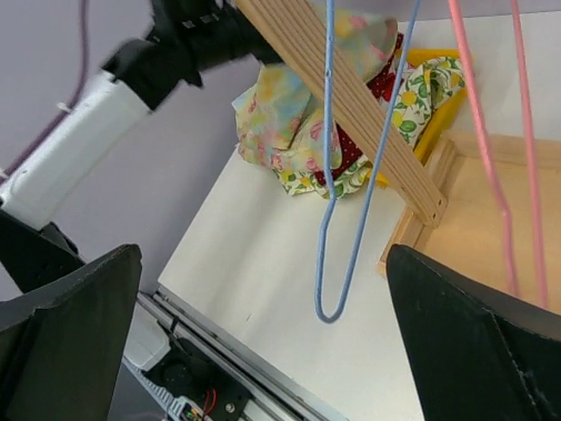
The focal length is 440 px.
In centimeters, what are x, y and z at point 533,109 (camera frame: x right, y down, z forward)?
(37.0, -14.8, 63.8)

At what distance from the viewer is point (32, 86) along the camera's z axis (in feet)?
2.351

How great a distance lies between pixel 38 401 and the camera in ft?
0.275

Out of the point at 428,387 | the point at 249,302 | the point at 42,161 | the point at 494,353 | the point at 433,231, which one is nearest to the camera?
the point at 494,353

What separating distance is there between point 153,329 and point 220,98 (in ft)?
1.845

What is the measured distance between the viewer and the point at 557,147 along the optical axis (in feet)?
1.788

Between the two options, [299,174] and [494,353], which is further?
[299,174]

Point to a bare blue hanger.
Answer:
(330, 199)

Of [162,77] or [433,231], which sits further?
[433,231]

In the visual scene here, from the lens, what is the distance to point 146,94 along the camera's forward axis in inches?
18.27

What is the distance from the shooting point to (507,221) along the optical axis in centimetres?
56.5

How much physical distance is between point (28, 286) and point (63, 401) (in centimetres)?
42.3

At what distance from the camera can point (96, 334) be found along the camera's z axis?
4.40 inches

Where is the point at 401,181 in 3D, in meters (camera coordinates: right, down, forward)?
(0.147, -0.035, 0.535)

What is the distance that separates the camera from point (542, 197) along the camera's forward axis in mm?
571

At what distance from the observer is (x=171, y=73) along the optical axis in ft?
1.550

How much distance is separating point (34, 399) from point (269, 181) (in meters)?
0.807

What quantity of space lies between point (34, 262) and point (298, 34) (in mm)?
353
